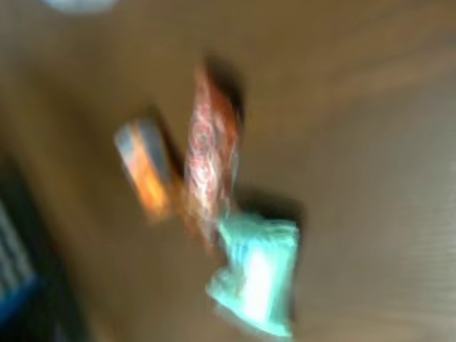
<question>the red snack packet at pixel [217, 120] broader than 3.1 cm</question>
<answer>Yes</answer>
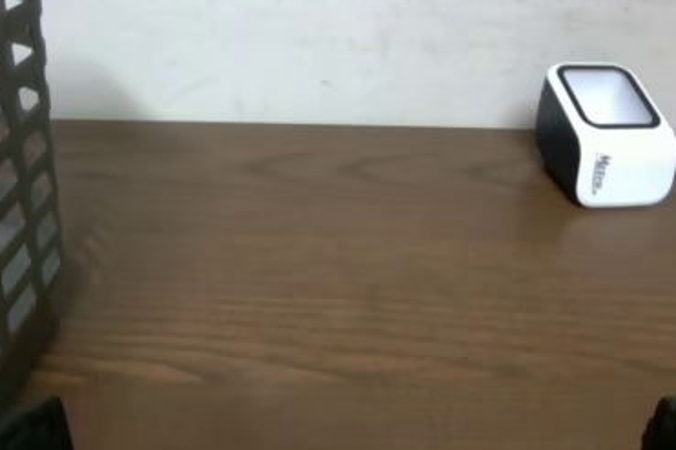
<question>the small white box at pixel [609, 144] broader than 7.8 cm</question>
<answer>Yes</answer>
